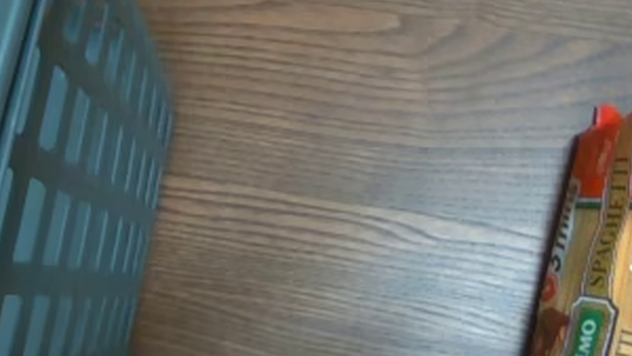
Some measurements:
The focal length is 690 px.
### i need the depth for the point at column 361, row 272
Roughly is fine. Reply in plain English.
Around 0.41 m.

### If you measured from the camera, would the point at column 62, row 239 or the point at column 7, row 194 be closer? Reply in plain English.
The point at column 7, row 194 is closer.

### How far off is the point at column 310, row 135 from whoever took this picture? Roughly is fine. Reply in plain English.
0.43 m or so.

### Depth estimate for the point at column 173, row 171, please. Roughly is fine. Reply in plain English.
That's 0.43 m.

